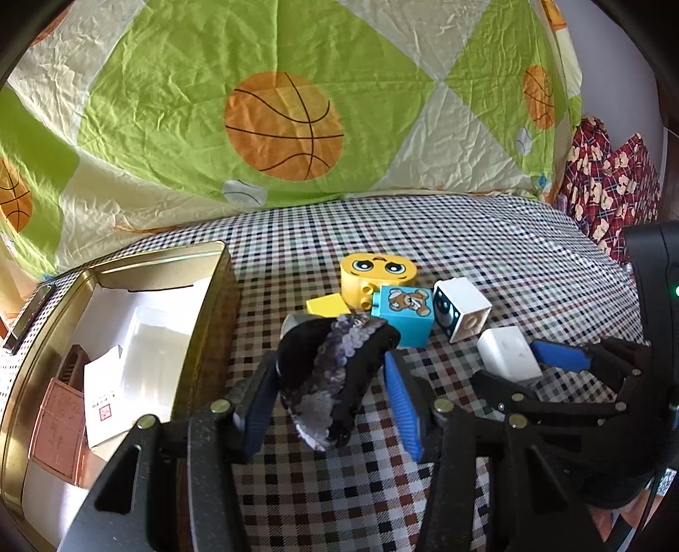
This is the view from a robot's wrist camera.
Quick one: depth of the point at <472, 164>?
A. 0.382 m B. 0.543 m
A
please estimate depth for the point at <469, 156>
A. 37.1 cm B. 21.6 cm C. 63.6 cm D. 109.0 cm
A
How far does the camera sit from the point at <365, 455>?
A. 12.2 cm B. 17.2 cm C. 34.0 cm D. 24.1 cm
A
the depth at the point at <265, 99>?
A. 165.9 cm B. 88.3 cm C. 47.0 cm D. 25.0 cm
D
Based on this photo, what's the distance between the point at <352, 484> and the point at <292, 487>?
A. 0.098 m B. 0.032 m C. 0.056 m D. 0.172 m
B
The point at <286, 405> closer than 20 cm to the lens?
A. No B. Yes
B
